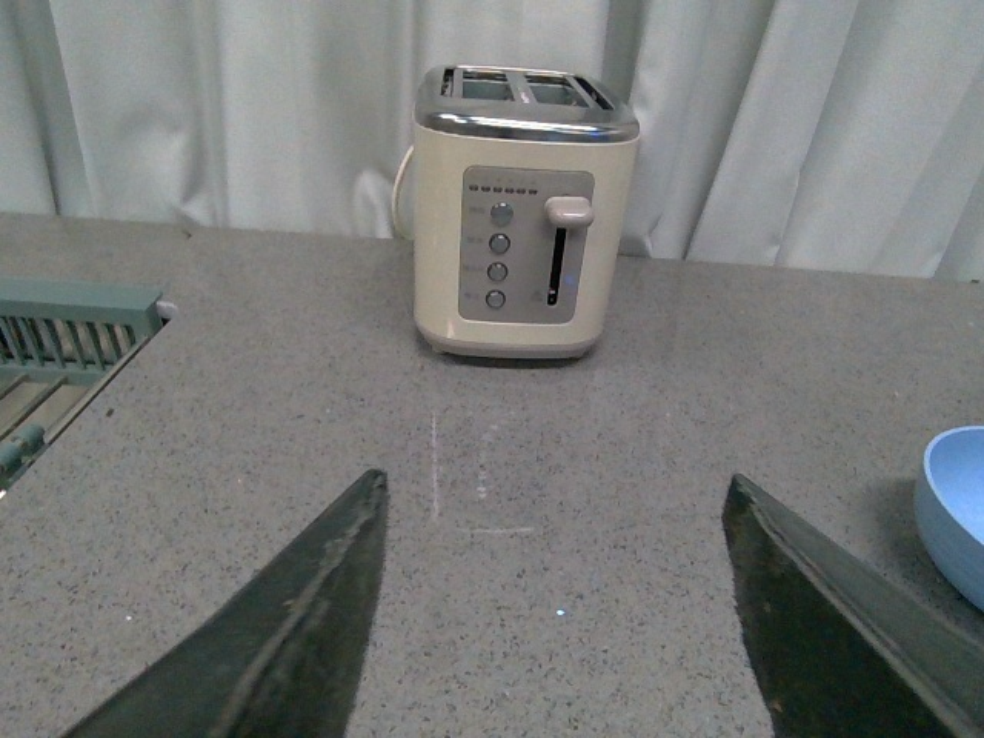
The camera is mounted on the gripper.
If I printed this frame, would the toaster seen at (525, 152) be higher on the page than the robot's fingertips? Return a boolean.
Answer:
True
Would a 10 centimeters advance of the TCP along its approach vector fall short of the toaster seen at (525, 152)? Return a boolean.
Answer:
True
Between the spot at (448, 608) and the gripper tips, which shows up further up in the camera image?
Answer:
The gripper tips
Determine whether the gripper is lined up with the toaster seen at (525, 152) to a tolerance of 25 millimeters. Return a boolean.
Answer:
True
